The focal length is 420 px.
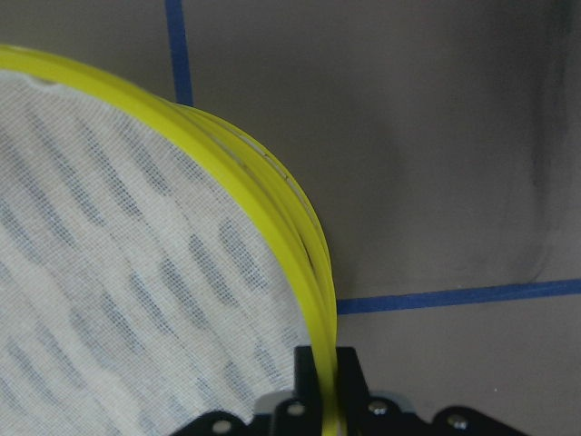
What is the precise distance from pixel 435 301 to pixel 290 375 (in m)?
0.125

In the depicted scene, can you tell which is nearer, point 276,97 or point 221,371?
point 221,371

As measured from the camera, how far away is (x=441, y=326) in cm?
26.9

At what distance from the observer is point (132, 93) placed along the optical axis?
0.129 metres

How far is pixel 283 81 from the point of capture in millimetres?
246

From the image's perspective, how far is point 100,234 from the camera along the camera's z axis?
17.8 cm

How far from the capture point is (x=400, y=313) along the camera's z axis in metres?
0.268

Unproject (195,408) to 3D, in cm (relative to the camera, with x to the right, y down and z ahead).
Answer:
(-4.6, 8.9, 19.3)

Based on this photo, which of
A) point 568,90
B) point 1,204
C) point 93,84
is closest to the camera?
point 93,84

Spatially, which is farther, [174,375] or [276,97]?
[276,97]

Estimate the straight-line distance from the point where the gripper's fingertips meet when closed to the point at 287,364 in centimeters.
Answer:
2.7

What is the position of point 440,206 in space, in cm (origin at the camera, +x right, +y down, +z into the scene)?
(8.9, -0.5, 25.7)

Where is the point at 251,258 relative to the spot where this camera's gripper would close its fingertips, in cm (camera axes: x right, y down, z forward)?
(-2.9, -4.2, 1.4)

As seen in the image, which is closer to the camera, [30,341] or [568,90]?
[30,341]

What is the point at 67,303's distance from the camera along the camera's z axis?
185 millimetres

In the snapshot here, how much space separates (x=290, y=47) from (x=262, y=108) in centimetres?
3.8

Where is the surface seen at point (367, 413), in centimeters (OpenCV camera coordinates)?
(1.9, 5.2, 11.0)

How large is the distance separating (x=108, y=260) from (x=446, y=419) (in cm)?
14.4

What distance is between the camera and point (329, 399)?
142 millimetres

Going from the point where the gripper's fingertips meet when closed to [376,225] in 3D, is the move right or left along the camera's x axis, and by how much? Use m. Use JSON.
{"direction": "right", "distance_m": 0.039}

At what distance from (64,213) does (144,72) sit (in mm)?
110

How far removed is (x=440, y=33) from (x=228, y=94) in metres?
0.128

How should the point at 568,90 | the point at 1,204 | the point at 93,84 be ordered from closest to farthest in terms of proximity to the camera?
the point at 93,84, the point at 1,204, the point at 568,90

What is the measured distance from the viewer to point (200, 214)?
172 mm

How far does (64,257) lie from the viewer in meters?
0.180

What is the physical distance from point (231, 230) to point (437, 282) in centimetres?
15.2

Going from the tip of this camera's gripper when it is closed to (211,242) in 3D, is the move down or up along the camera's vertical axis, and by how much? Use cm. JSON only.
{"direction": "up", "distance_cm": 4.9}
